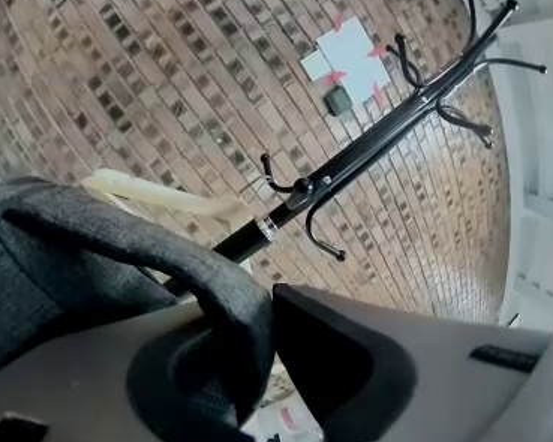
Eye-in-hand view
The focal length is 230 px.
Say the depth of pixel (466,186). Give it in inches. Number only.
44.3
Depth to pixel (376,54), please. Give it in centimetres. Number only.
71.6
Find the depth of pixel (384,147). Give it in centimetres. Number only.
37.7
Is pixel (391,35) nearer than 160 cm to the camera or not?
Yes.
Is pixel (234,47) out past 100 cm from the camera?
No.
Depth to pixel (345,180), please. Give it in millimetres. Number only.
376
